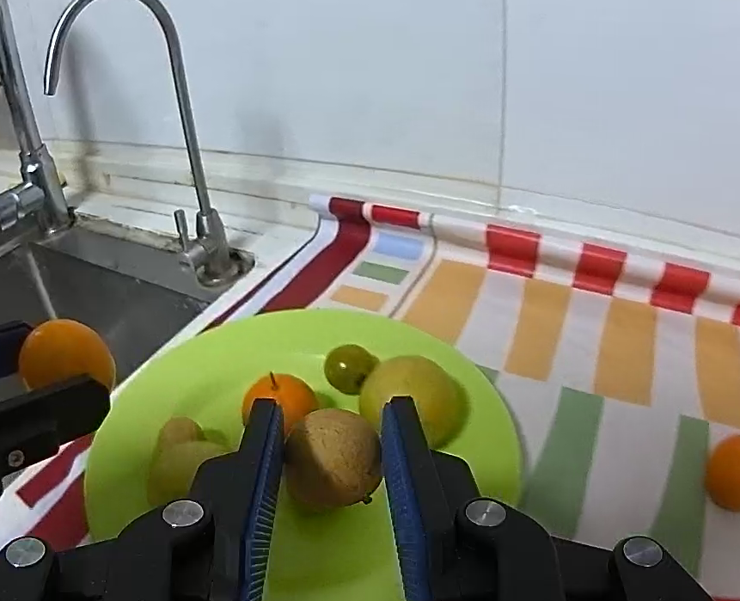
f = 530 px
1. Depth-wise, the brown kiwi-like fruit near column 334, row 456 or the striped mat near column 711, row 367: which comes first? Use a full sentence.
Out of the brown kiwi-like fruit near column 334, row 456 and the striped mat near column 711, row 367, closest to the camera is the brown kiwi-like fruit.
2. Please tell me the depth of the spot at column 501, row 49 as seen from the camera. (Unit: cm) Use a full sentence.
The spot at column 501, row 49 appears at a camera distance of 33.6 cm.
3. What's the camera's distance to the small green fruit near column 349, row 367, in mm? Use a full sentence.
The distance between the lens and the small green fruit near column 349, row 367 is 294 mm.
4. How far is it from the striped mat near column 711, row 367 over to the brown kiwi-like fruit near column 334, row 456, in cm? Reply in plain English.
Straight-line distance, the striped mat near column 711, row 367 to the brown kiwi-like fruit near column 334, row 456: 30.7 cm.
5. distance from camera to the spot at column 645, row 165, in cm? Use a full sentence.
The depth of the spot at column 645, row 165 is 33.4 cm.
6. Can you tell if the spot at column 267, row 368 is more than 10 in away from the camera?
Yes
